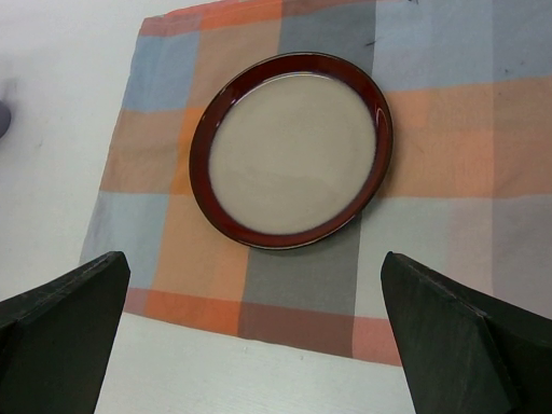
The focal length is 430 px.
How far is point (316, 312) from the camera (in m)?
0.365
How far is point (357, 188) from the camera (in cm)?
38.3
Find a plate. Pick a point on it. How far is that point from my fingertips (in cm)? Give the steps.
Where the fingertips would meet: pixel (251, 260), depth ≈ 14.9 cm
Plate: pixel (292, 142), depth ≈ 42.2 cm
Forward = object depth − fingertip depth = 42.2 − 14.9 = 27.3 cm
Right of the fingertips ≈ 4.1 cm
Down from the fingertips ≈ -7.9 cm
Total distance = √(forward² + right² + down²) = √(27.3² + 4.1² + (-7.9)²) = 28.7 cm
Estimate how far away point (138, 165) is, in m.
0.492
